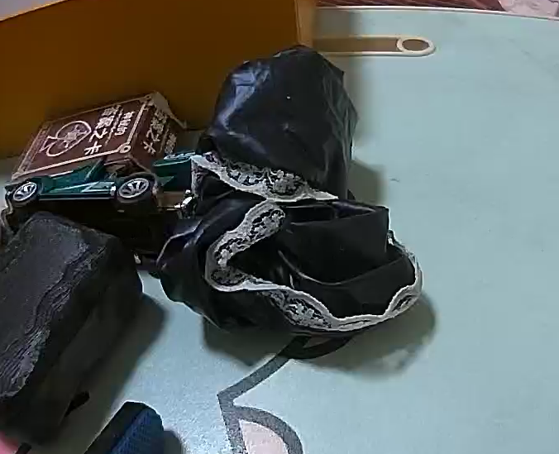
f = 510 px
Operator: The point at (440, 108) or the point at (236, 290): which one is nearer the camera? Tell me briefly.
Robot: That would be the point at (236, 290).
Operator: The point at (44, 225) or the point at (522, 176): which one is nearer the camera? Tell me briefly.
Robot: That would be the point at (44, 225).
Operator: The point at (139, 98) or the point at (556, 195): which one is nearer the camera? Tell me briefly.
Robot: That would be the point at (556, 195).
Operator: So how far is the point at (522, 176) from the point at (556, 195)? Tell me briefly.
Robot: About 14 millimetres.
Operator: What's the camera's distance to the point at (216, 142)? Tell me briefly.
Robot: It's about 125 millimetres away.
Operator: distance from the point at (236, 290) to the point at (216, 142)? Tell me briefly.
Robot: My estimate is 38 millimetres.
